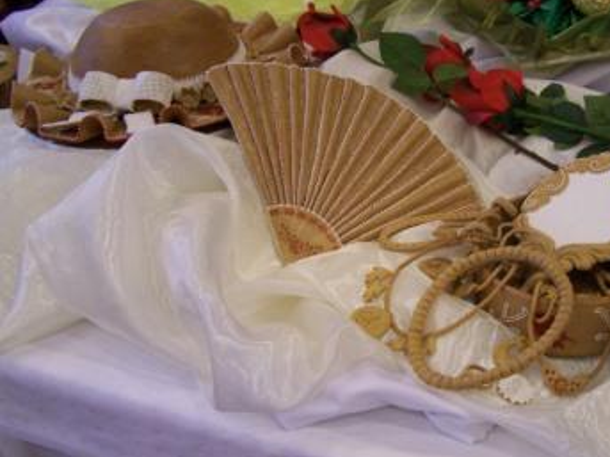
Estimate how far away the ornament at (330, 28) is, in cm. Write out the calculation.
Edge pixels: (308, 3), (341, 50)
Real size ≈ 6.5 cm
Apparent size = √((341 - 308)² + (50 - 3)²) = 57 px
Focal length ≈ 870 px
Depth = focal length × real size / apparent size = 870 × 6.5 / 57 = 99.2 cm
